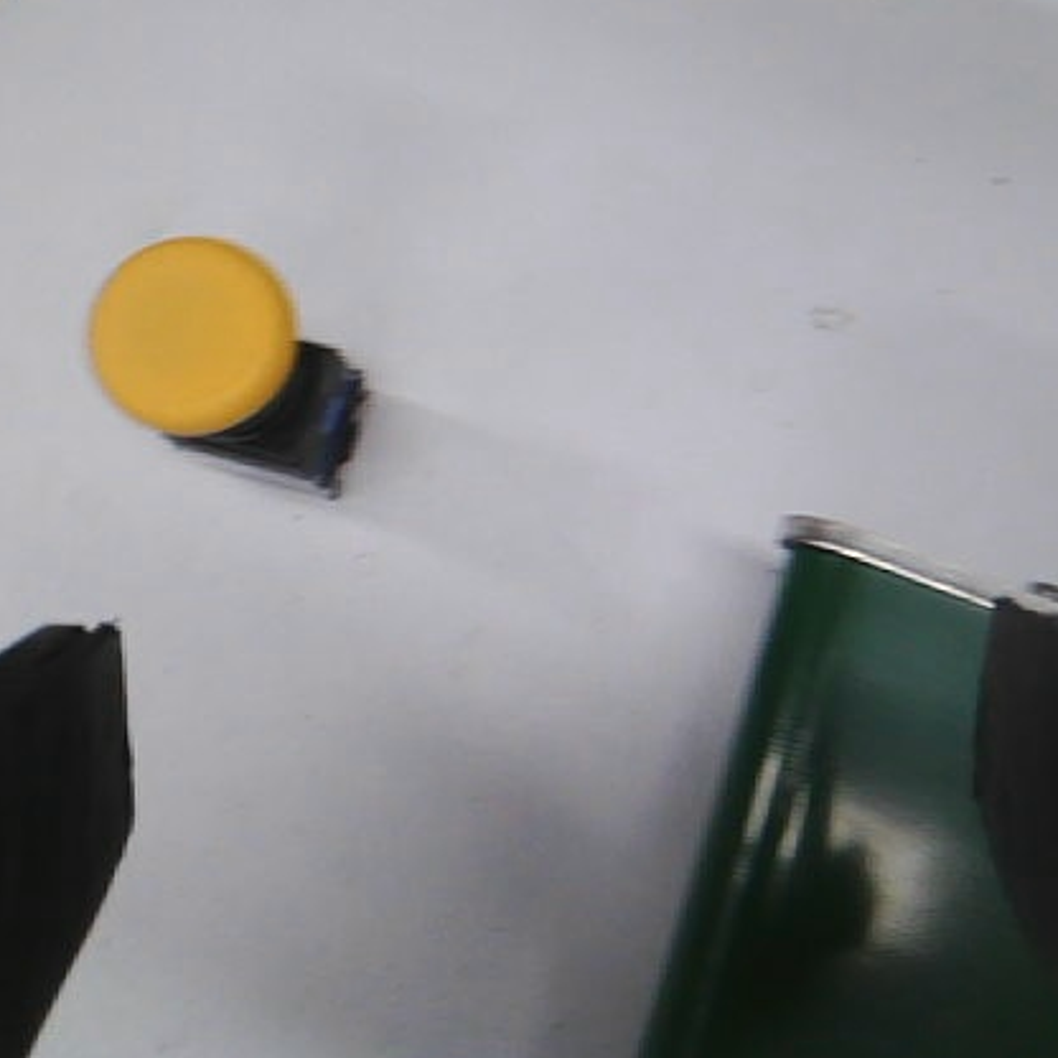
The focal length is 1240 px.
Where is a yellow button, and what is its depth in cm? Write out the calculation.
Position in the image: (189, 316)
Edge pixels: (121, 406), (263, 264)
Size in pixels = sqrt((263 - 121)^2 + (406 - 264)^2) = 201 px
True size: about 3.6 cm
Depth = focal length * true size / size in pixels = 1240 * 3.6 / 201 = 22.2 cm
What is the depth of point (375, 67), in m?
0.32
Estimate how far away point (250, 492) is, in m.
0.29
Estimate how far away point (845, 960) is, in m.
0.20
